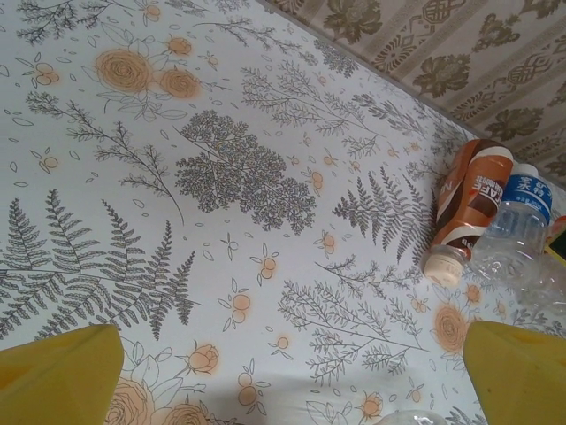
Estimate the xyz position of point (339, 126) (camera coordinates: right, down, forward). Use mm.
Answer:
(54, -89, 353)

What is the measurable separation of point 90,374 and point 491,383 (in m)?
0.096

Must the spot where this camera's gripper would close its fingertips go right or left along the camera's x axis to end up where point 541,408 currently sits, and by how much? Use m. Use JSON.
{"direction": "right", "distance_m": 0.049}

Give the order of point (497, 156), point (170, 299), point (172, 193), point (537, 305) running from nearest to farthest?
point (170, 299) → point (172, 193) → point (497, 156) → point (537, 305)

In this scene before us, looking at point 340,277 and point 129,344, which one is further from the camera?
point 340,277

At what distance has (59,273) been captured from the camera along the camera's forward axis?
0.204 metres

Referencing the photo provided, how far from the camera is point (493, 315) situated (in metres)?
0.366

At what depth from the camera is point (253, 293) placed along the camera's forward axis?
255 mm

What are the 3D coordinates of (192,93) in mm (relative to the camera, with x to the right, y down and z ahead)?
(-78, -100, 286)

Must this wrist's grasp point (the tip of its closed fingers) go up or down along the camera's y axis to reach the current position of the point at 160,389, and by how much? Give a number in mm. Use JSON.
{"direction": "down", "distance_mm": 73}

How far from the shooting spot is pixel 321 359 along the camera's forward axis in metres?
0.262

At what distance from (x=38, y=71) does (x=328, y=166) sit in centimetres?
23.7

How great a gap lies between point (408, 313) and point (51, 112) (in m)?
0.325

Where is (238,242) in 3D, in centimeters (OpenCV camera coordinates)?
(-3.6, 2.2, 26.2)

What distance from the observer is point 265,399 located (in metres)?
0.234

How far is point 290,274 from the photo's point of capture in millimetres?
273

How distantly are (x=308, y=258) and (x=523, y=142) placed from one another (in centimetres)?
43.2

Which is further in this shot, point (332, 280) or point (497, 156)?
point (497, 156)

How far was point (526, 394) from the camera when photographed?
2.80 inches

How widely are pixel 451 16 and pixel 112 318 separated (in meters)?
0.431

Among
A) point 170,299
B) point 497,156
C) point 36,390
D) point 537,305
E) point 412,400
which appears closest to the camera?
point 36,390

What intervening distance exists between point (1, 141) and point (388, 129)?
1.129 ft

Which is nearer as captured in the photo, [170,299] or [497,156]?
[170,299]

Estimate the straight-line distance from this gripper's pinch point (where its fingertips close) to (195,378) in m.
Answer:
0.156

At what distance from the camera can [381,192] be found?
1.145 ft

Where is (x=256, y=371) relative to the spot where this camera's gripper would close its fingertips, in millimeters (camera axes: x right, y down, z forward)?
(-23, 75, 143)

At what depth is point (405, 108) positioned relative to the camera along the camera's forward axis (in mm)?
414
